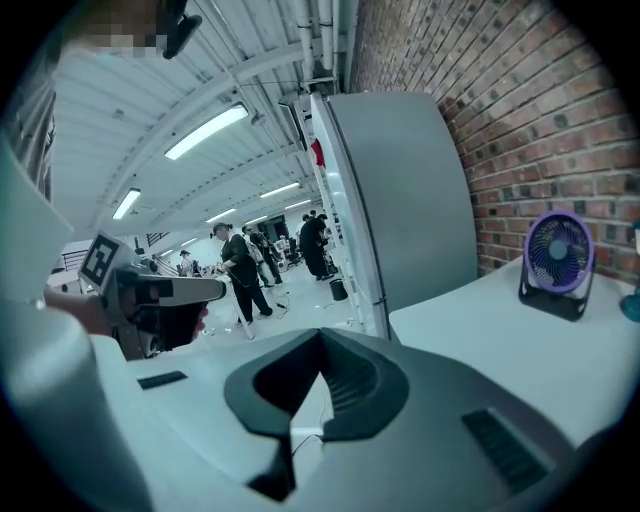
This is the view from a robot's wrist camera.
Q1. distance from camera to the surface at 293,182? In feet, please.
A1. 11.3

Q2. how much further is the surface at 301,300 than the surface at 398,300 from the cam
In feet, please.
A2. 6.0

Q3. I'm trying to figure out if the surface at 291,214 or the surface at 227,159 is closer to the camera. Which?
A3. surface at 227,159

